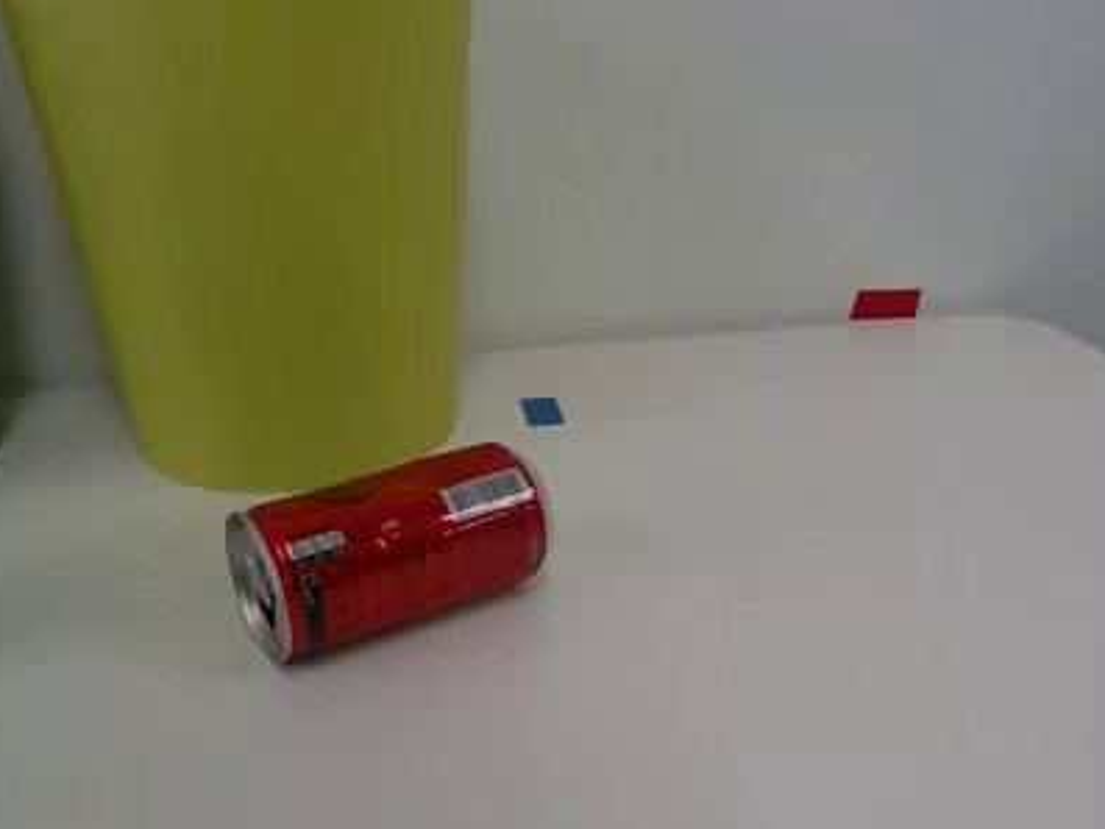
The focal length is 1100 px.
The red can at [385, 546] length? 11.3cm.
What would you say the width of the red can at [385, 546] is? 5.4cm.
Using depth, how far is the light green bin at [246, 162] from the red can at [385, 546]? 16.9cm.
Depth estimate for the red can at [385, 546], please. 35.8cm.
